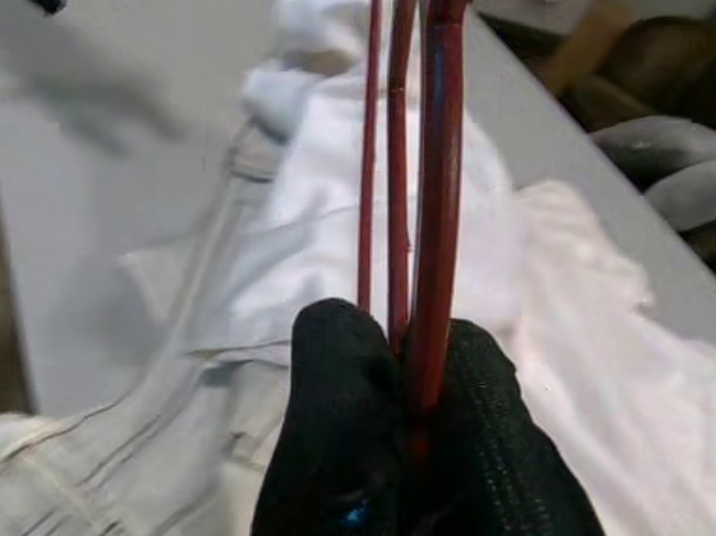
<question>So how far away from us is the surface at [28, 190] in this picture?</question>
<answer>Approximately 34.5 cm.</answer>
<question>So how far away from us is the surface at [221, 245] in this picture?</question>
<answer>Approximately 38.0 cm.</answer>
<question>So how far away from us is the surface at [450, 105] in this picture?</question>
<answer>Approximately 6.5 cm.</answer>
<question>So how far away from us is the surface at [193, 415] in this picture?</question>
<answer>Approximately 28.7 cm.</answer>
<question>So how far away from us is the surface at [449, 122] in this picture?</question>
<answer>Approximately 6.6 cm.</answer>
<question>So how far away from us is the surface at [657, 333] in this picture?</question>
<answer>Approximately 48.0 cm.</answer>
